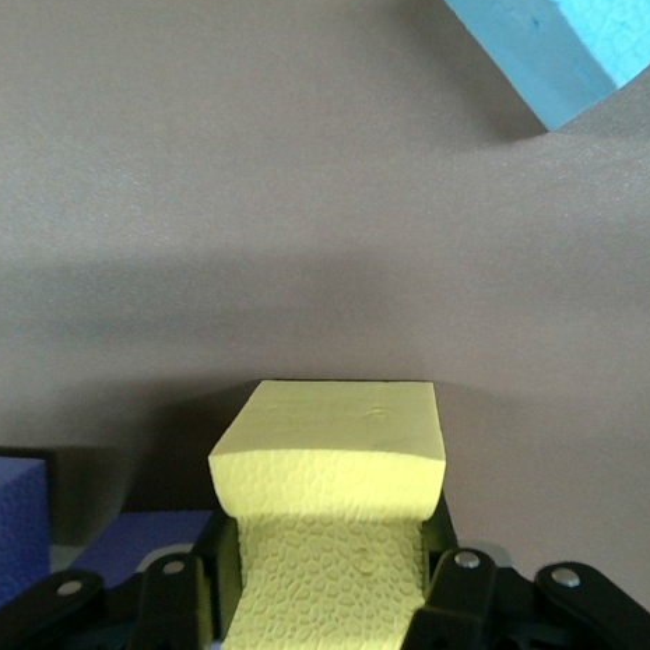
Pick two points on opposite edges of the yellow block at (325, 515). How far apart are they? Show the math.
Actual size ≈ 5.0 cm
Edges: (234, 515), (428, 515)
Size in pixels = 428 - 234 = 194 px
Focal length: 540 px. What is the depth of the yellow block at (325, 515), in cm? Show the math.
Distance from the camera = focal length * actual size / size in pixels = 540 * 5.0 / 194 = 13.9 cm
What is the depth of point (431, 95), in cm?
17.8
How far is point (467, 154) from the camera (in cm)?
18.0
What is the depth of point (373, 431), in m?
0.145
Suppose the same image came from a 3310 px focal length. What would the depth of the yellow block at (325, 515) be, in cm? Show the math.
Distance from the camera = focal length * actual size / size in pixels = 3310 * 5.0 / 194 = 85.3 cm
